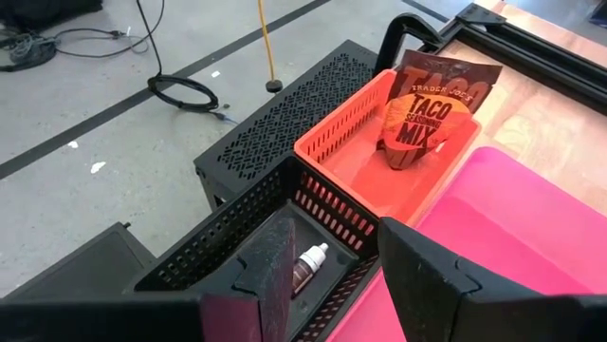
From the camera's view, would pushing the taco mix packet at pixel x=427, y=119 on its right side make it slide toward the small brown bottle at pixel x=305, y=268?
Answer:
yes
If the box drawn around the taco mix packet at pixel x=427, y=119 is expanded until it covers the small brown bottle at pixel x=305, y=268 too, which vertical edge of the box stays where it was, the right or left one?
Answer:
right
